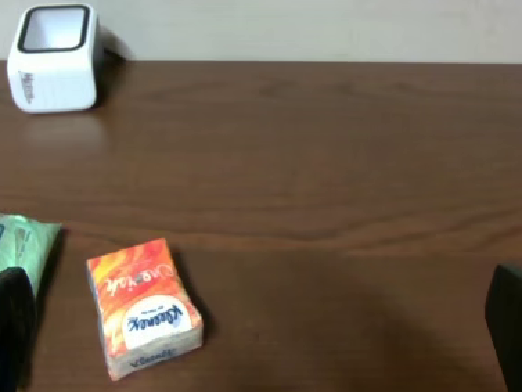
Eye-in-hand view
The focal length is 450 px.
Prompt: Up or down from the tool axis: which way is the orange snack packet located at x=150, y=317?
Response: down

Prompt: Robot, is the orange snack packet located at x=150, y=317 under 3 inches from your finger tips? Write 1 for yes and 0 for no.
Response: 0

